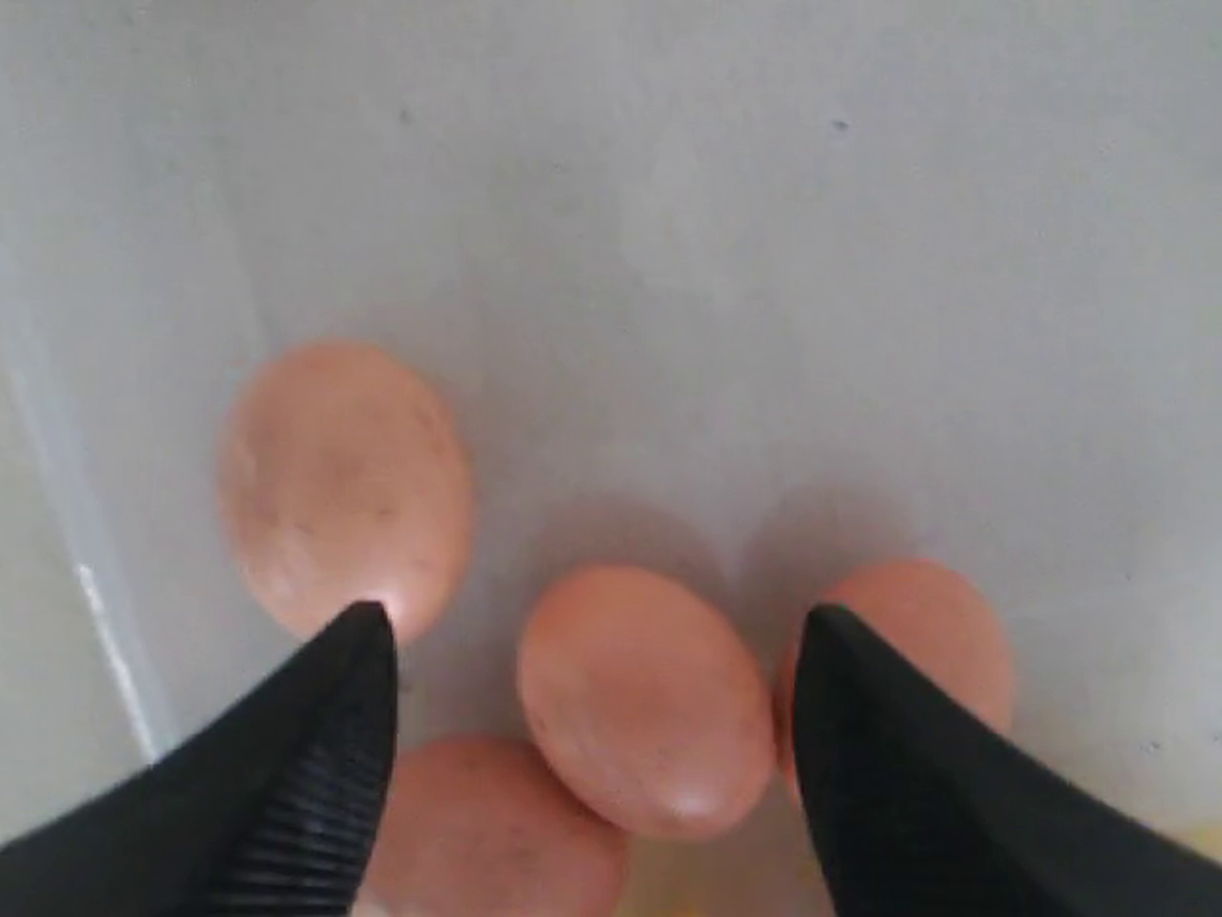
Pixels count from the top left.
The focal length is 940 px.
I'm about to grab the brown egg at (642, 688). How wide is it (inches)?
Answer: 2.2 in
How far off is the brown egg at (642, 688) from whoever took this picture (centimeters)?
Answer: 16.5 cm
